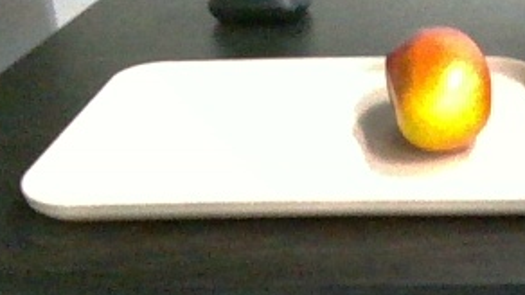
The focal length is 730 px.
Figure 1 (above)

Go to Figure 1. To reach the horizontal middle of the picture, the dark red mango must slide left.
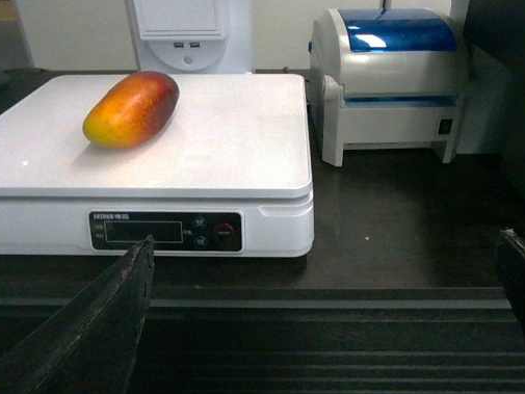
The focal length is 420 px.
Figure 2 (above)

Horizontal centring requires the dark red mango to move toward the right.
